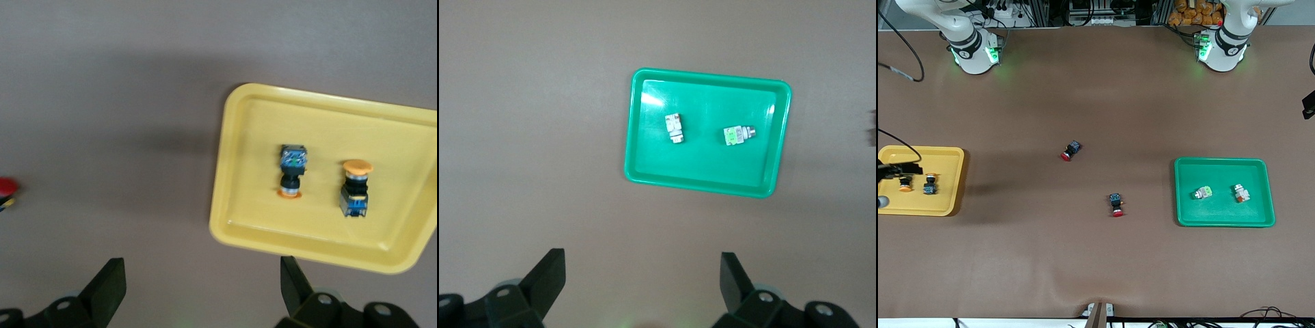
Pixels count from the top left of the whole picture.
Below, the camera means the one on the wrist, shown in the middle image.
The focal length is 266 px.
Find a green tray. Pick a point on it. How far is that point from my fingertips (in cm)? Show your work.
Where the fingertips would meet: at (642, 267), depth ≈ 16.4 cm
Green tray: at (699, 184), depth ≈ 60.4 cm
Forward = object depth − fingertip depth = 60.4 − 16.4 = 44.0 cm
Right of the fingertips ≈ 9.9 cm
Down from the fingertips ≈ -2.3 cm
Straight-line distance = √(forward² + right² + down²) = √(44.0² + 9.9² + (-2.3)²) = 45.2 cm
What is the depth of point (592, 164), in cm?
63.3
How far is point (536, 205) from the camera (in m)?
0.66
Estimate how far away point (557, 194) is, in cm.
65.4
